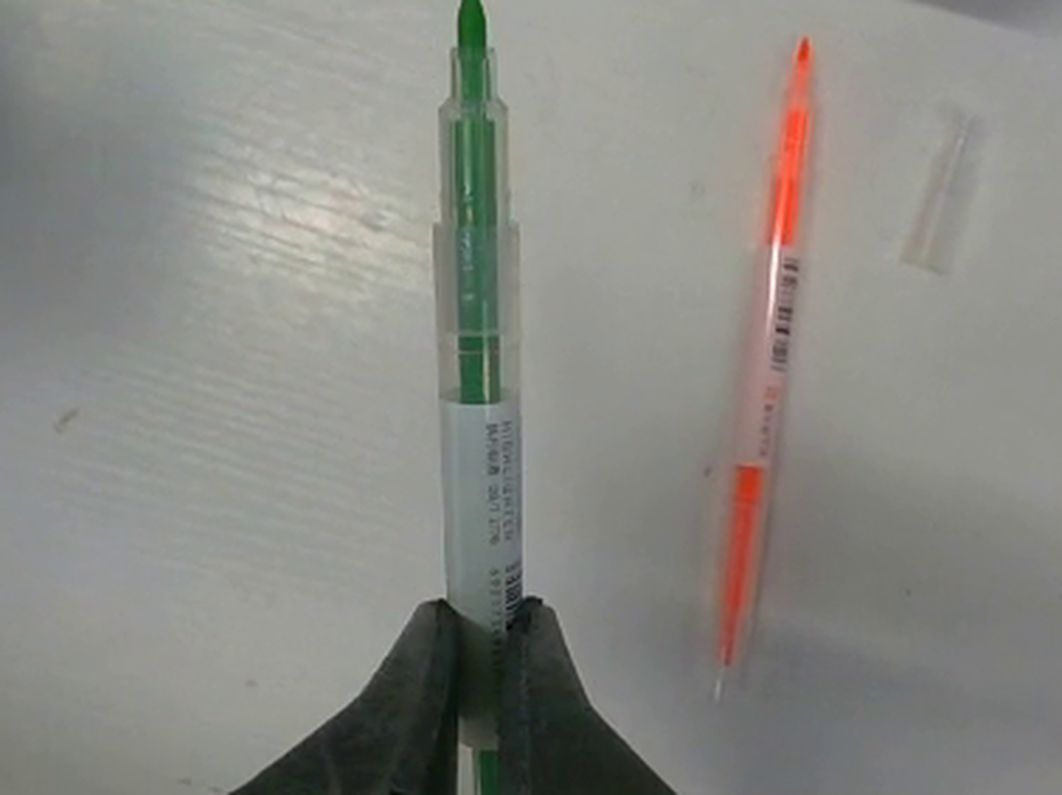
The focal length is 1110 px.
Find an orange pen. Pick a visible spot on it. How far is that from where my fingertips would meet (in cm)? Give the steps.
Where the fingertips would meet: at (486, 633), depth ≈ 14.9 cm
Orange pen: at (776, 282), depth ≈ 24.2 cm
Ahead = object depth - fingertip depth = 24.2 - 14.9 = 9.3 cm
Right of the fingertips ≈ 6.0 cm
Down from the fingertips ≈ -6.5 cm
Total distance = √(ahead² + right² + down²) = √(9.3² + 6.0² + (-6.5)²) = 12.8 cm
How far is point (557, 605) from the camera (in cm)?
25.3
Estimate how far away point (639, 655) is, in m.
0.254
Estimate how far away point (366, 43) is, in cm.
24.0
